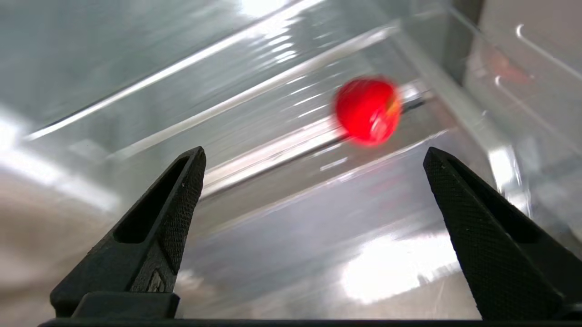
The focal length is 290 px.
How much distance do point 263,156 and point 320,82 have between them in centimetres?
13.9

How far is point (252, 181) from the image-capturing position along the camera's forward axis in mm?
482

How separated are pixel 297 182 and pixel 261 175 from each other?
6.3cm

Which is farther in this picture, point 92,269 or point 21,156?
point 21,156

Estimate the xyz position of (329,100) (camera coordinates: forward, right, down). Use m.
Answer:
(0.440, 0.060, -0.090)

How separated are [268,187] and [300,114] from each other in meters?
0.124

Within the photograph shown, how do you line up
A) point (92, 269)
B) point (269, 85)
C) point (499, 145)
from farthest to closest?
point (269, 85), point (499, 145), point (92, 269)

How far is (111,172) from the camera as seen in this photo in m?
0.434

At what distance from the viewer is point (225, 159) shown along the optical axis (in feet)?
1.498

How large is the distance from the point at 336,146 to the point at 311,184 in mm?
72

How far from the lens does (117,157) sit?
43.2 centimetres

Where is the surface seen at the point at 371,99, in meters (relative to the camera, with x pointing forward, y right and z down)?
(0.327, 0.091, -0.068)

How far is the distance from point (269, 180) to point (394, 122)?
216 millimetres

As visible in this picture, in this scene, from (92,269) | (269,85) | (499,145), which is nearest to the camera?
(92,269)

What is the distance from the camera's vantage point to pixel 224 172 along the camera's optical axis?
468mm

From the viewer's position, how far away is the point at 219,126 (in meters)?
0.449

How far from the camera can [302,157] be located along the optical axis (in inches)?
18.59

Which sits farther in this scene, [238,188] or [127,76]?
[238,188]

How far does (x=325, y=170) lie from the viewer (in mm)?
452

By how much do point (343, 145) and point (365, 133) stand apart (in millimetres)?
124

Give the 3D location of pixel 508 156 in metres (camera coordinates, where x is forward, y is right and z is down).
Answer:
(0.292, 0.219, -0.003)

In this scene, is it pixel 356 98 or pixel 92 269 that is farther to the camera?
pixel 356 98

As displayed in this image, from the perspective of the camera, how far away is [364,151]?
1.467 ft
